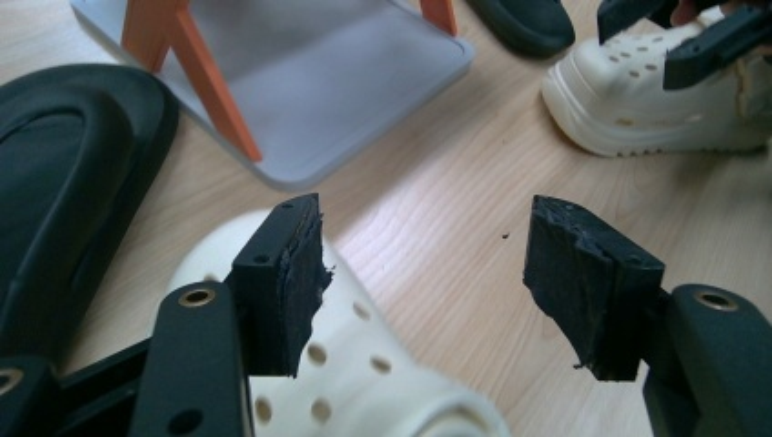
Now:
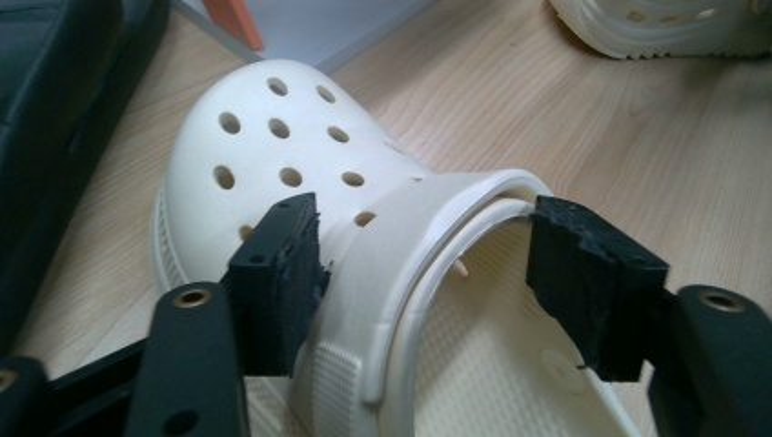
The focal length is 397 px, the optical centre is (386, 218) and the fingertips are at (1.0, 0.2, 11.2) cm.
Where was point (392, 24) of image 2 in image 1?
[388, 125]
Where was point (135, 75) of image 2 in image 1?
[142, 188]
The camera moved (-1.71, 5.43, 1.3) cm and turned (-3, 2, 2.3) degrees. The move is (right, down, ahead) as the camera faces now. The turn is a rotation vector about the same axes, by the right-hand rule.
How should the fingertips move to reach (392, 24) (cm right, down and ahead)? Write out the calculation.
Same point in image 1: (388, 125)
Lens distortion: small
Corrected for the turn = (388, 125) rotated by (3, -2, -2.3) degrees = (370, 103)
Shift in y = 103 − 24 = 79 px
Pixels from centre = 103 − 218 = -115 px
Depth = (focal length × move down − pixels from centre × move ahead) / shift = (397 × 5.43 − (-115) × 1.3) / 79 = (2155.71 − (-149.5)) / 79 = 2305.21 / 79 = 29.2 cm
Right of the camera = (x − centre x) × depth / focal length = (392 − 386) × 29.2 / 397 = 0.4 cm
Down from the camera = (y − centre y) × depth / focal length = (24 − 218) × 29.2 / 397 = -14.3 cm
From the fingertips = (right, down, depth) − fingertips = (0.4, -14.3, 29.2) − (1.0, 0.2, 11.2) = (-0.6, -14.5, 18.0) cm
Would closing now pinch that exact spot? no
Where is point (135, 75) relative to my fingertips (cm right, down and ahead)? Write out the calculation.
Same point in image 1: (142, 188)
Lens distortion: small
Corrected for the turn = (142, 188) rotated by (3, -2, -2.3) degrees = (120, 176)
Shift in y = 176 − 75 = 101 px
Pixels from centre = 176 − 218 = -42 px
Depth = (focal length × move down − pixels from centre × move ahead) / shift = (397 × 5.43 − (-42) × 1.3) / 101 = (2155.71 − (-54.6)) / 101 = 2210.31 / 101 = 21.9 cm
Right of the camera ≈ -14.0 cm
Down from the camera ≈ -8.0 cm
From the fingertips = (right, down, depth) − fingertips = (-14.0, -8.0, 21.9) − (1.0, 0.2, 11.2) = (-15.0, -8.2, 10.7) cm
Would closing now pinch that exact spot? no
